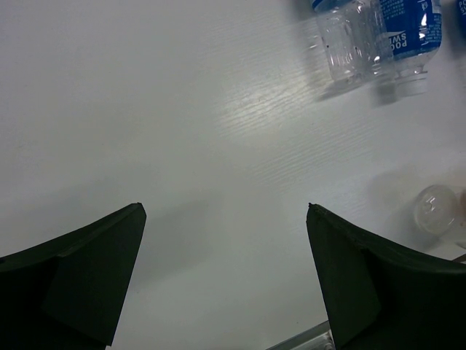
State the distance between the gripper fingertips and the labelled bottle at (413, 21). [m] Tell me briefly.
0.291 metres in a straight line.
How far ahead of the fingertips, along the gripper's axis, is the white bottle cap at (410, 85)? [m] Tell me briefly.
Around 0.199 metres forward.
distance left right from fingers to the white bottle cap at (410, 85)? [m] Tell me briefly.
Around 0.205 metres to the right.
